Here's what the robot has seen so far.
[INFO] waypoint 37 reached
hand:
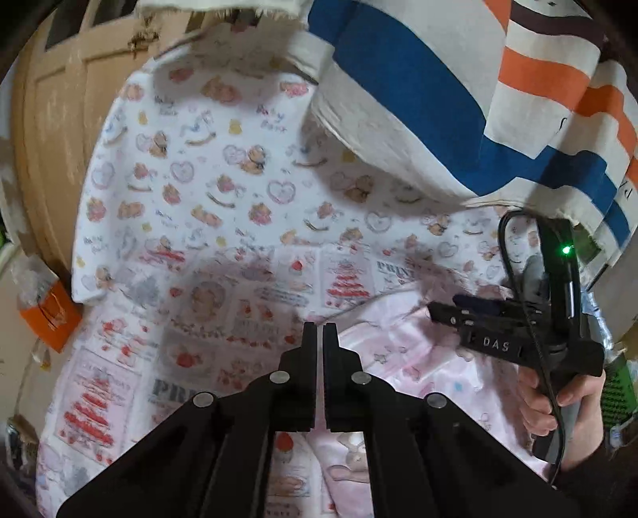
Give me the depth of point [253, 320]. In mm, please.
about 177 mm

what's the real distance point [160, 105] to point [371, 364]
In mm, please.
about 338 mm

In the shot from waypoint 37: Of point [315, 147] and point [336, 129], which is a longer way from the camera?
point [315, 147]

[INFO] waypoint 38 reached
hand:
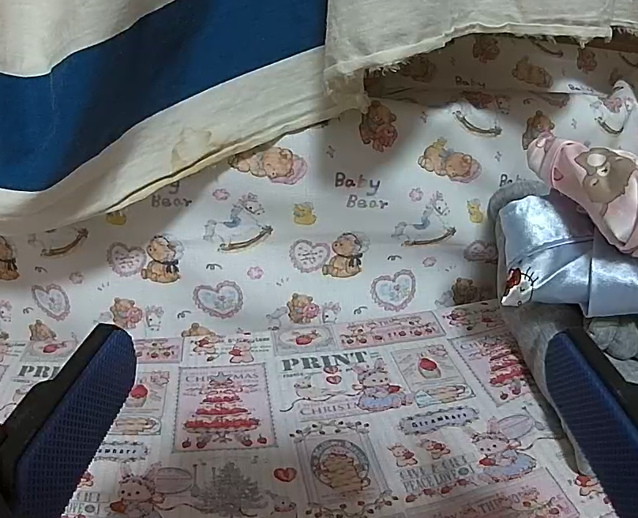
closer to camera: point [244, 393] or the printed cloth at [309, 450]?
the printed cloth at [309, 450]

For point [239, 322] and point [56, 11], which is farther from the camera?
point [239, 322]

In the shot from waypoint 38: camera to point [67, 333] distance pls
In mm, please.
about 329 mm

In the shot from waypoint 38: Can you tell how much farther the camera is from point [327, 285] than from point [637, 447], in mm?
about 290 mm

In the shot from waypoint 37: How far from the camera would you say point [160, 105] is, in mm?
about 191 mm

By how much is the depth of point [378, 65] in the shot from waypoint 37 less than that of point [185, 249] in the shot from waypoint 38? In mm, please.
198 mm

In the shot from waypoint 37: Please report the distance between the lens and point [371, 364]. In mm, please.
about 172 mm

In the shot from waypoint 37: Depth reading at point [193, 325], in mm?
about 156 mm

